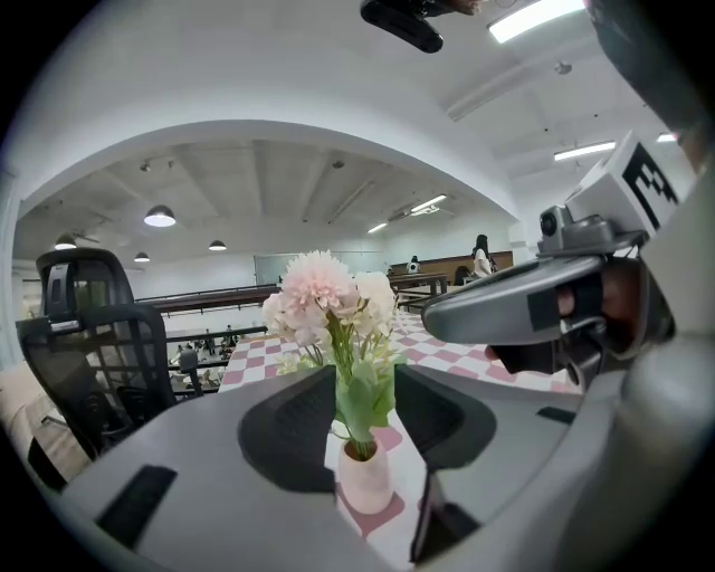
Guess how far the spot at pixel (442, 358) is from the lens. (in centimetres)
That's 48.8 cm.
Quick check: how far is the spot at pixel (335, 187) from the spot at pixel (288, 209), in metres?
I'd say 2.099 m.
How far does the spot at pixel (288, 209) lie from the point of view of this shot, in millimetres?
Its depth is about 5315 mm.
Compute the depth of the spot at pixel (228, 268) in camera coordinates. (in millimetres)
Roughly 5354 mm from the viewpoint.
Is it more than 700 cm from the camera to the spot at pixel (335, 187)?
no
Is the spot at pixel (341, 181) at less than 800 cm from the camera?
yes
